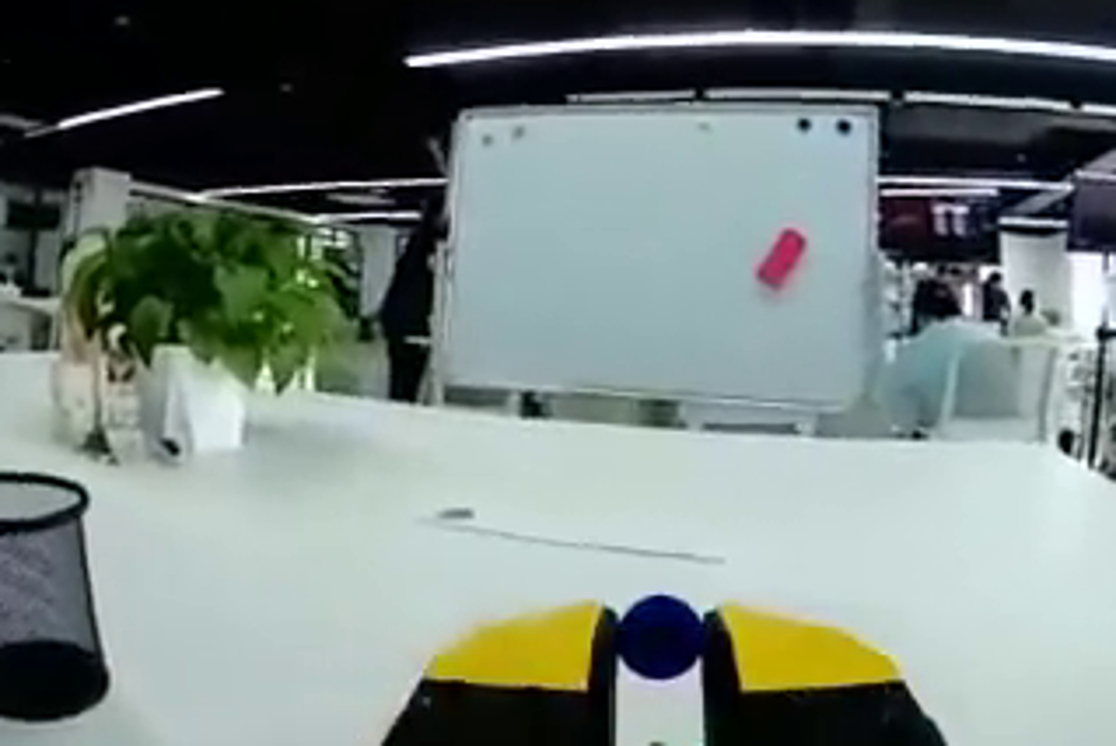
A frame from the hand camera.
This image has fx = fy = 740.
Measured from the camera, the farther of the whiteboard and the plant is the whiteboard.
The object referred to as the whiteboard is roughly 90.2 cm long.
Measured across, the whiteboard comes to 58.6 cm.
